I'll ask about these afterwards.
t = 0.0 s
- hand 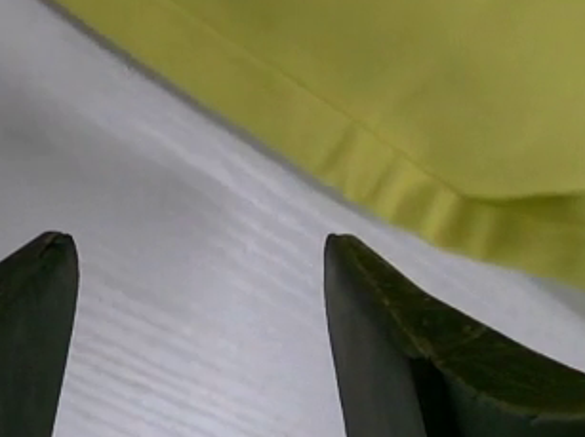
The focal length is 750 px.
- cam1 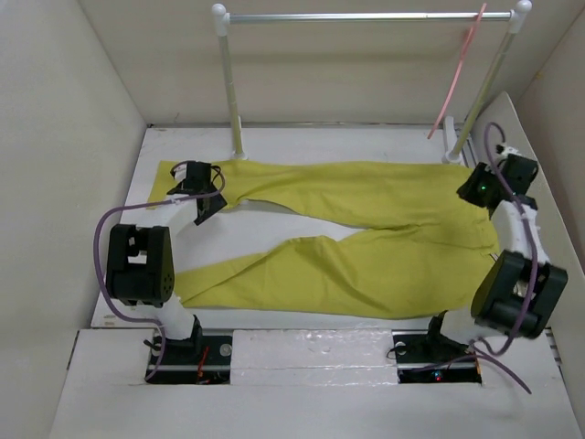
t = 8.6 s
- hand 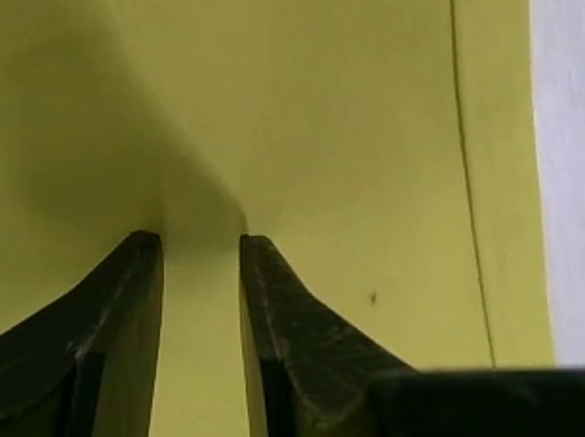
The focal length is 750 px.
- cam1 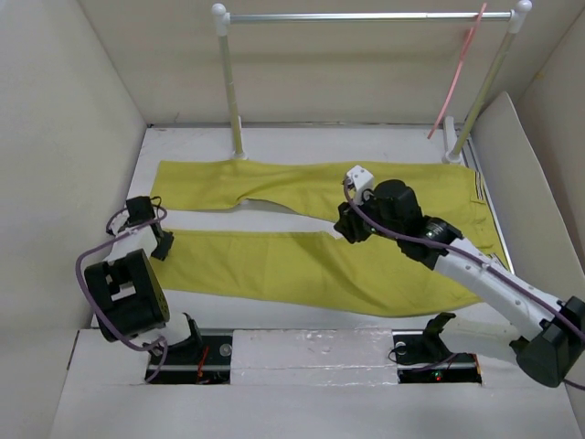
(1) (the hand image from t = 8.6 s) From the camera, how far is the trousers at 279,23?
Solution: about 5.3 inches
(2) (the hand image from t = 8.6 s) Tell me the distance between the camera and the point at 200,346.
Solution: about 6.5 inches
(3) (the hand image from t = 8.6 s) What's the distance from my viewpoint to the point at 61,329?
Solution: about 3.6 inches
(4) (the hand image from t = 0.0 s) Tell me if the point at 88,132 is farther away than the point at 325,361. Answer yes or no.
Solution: no
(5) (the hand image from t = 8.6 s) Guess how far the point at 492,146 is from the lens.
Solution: about 6.3 inches
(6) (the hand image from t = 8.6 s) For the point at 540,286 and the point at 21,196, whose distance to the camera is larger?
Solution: the point at 540,286
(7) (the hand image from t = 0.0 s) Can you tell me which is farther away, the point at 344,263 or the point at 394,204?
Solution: the point at 394,204
